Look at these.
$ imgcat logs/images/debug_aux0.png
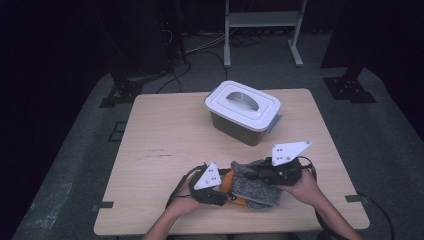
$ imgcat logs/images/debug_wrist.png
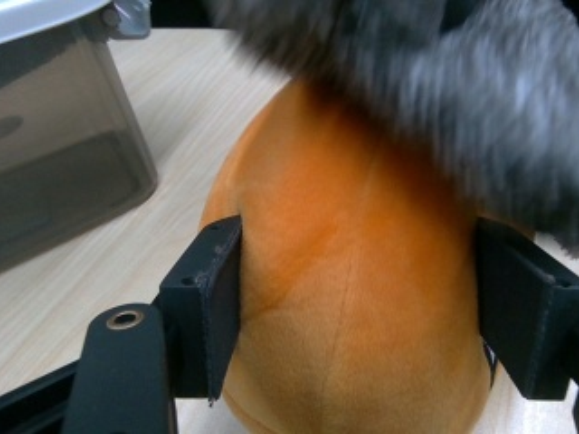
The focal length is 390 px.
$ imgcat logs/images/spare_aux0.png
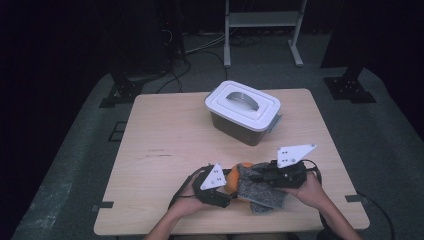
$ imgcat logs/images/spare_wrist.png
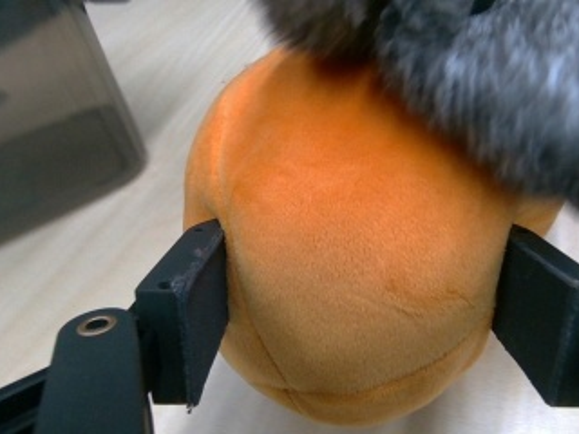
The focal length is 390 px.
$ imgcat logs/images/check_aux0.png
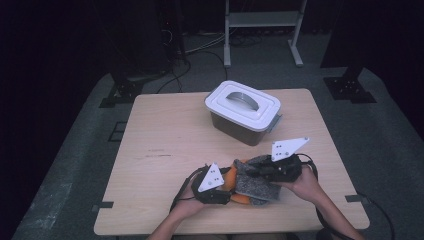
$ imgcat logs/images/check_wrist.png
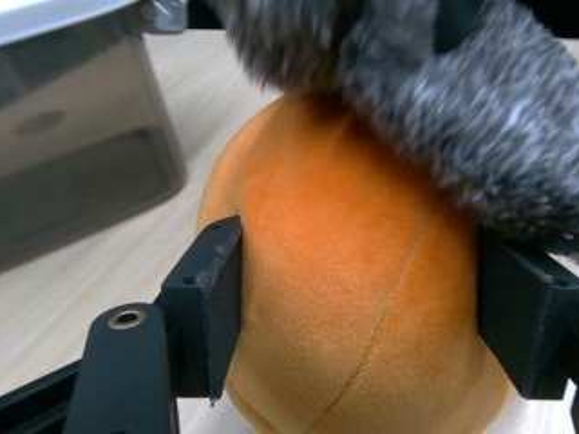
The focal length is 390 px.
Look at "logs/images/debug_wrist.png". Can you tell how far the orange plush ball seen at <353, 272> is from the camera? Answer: 7.8 cm
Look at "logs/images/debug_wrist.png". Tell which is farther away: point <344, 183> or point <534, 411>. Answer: point <534, 411>
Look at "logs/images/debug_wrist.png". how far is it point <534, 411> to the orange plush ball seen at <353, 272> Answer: 12.7 cm
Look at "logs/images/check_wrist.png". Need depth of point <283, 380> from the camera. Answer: 8.3 cm
